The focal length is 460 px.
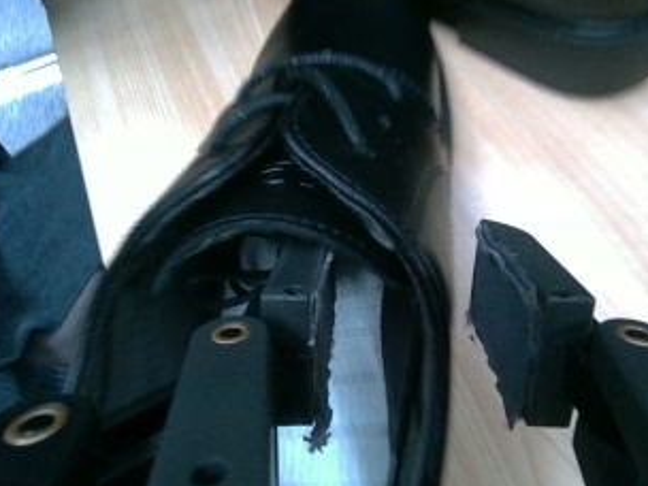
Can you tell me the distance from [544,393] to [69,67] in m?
0.295

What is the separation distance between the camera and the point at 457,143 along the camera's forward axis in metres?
0.211

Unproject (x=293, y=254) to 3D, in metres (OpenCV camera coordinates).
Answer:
(-0.006, 0.002, 0.087)

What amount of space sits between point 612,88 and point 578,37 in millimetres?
34

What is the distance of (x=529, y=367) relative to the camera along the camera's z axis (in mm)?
78

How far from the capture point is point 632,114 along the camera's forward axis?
7.95 inches

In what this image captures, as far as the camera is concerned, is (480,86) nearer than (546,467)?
No

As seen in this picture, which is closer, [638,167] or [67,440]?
[67,440]

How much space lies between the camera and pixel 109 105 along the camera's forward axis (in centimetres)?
25.4

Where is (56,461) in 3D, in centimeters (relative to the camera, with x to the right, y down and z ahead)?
(-2.9, 2.4, 5.3)

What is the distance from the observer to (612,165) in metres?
0.193

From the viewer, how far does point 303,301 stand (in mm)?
74

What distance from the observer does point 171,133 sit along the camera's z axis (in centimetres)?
23.9

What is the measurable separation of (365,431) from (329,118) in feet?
0.374

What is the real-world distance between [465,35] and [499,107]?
0.046 meters

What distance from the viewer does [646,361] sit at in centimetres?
6.2

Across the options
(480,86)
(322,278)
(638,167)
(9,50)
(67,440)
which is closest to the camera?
(67,440)

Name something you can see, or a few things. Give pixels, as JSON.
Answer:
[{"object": "shoe", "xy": [357, 111]}]
